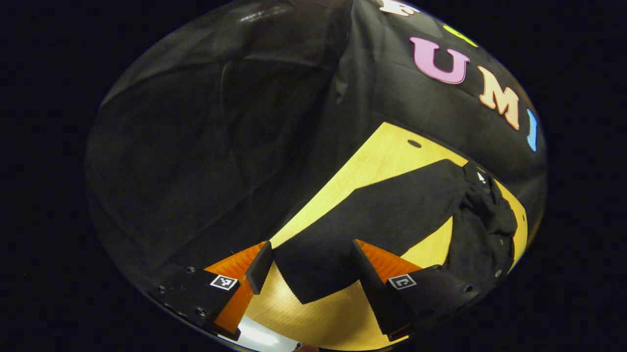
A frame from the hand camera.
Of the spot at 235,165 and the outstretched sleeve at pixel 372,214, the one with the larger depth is the spot at 235,165.
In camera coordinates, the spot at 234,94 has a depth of 230mm.
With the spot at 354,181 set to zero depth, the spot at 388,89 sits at 346mm.
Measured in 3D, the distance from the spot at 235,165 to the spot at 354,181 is 251mm.
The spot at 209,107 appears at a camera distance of 197mm.
